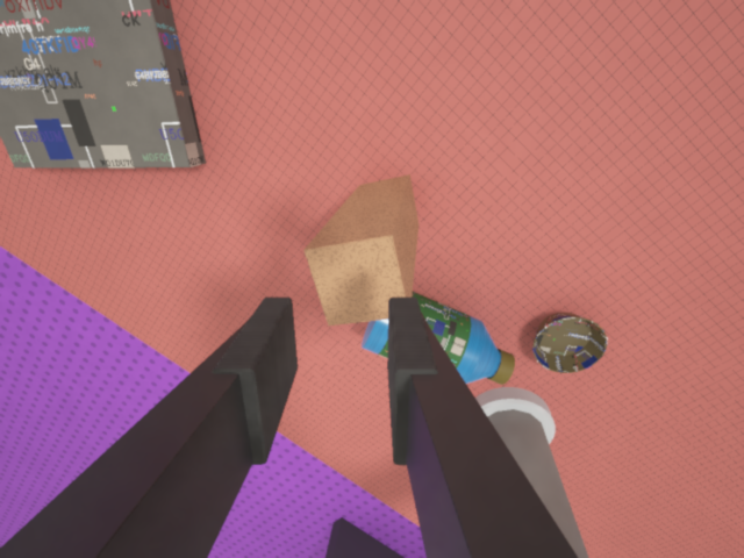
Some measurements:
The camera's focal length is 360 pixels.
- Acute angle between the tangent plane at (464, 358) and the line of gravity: 67°
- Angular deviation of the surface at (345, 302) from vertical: 90°
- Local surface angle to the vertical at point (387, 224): 0°
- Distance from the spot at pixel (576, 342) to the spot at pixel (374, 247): 26.8 cm
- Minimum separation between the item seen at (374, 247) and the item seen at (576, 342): 14.2 cm
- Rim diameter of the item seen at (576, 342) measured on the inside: 5.9 cm
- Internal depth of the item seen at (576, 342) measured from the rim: 1.7 cm
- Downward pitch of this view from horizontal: 62°
